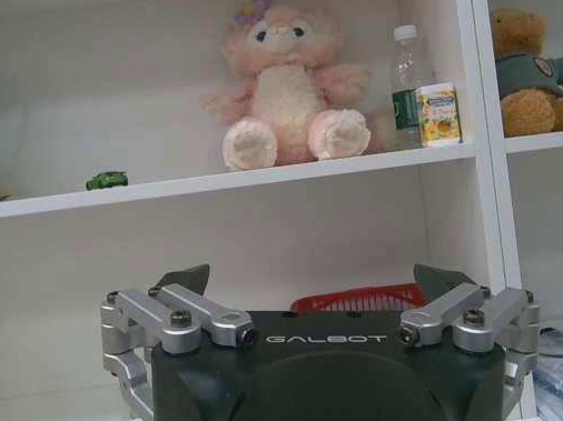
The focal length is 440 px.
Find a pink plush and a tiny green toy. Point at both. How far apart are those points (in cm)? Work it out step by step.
Pink plush: pixel (279, 50), depth ≈ 64.3 cm
Tiny green toy: pixel (111, 178), depth ≈ 61.5 cm
Gap across the image ≈ 30.1 cm
Depth gap = 64.3 - 61.5 = 2.8 cm
Straight-line distance = sqrt(gap across the image^2 + depth gap^2) = sqrt(30.1^2 + 2.8^2) = 30.2 cm
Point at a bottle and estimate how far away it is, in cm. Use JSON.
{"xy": [411, 69], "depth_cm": 62.4}
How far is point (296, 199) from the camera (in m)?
0.768
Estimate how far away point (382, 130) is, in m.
0.727
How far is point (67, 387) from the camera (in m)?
0.773
